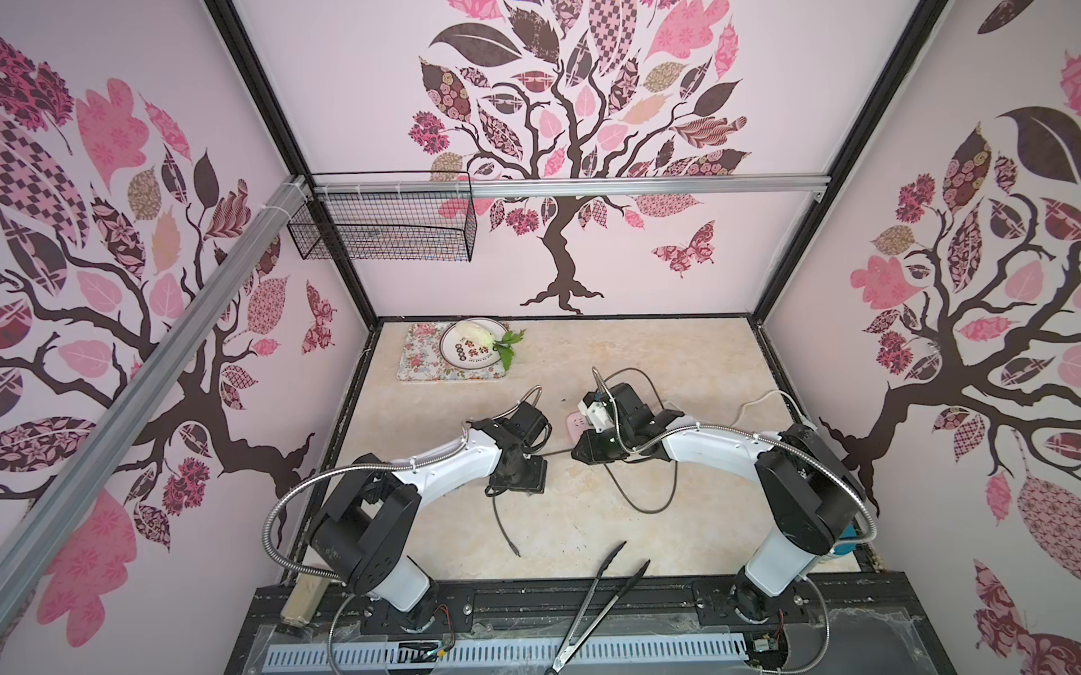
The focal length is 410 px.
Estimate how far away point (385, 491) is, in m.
0.486
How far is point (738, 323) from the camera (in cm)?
122.8
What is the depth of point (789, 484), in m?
0.470
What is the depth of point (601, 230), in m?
1.070
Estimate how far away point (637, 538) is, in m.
0.838
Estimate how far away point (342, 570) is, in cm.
43.8
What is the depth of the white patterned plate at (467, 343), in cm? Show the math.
Endpoints: (439, 343), (495, 343)
Physical span ≈ 16.6 cm
Span in pixels = 495 - 439 = 56 px
Distance from the camera = focal length × physical span / span in pixels = 410 × 16.6 / 56 = 121.5 cm
